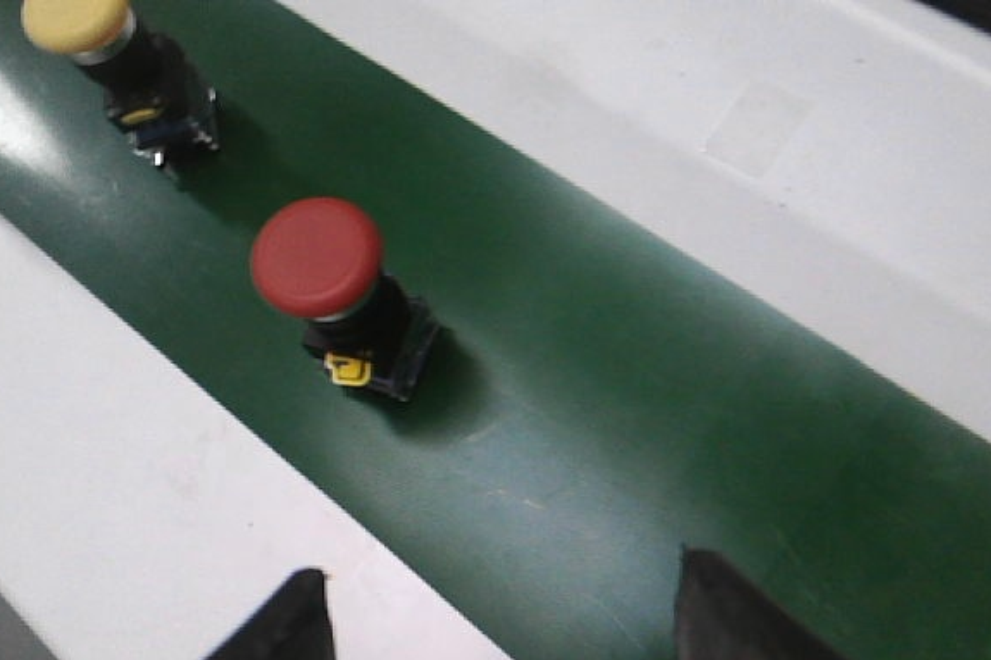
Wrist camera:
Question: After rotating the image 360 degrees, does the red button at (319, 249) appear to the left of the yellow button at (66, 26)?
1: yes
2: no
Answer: 2

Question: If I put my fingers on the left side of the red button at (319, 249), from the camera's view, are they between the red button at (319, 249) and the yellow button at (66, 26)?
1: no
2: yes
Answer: 2

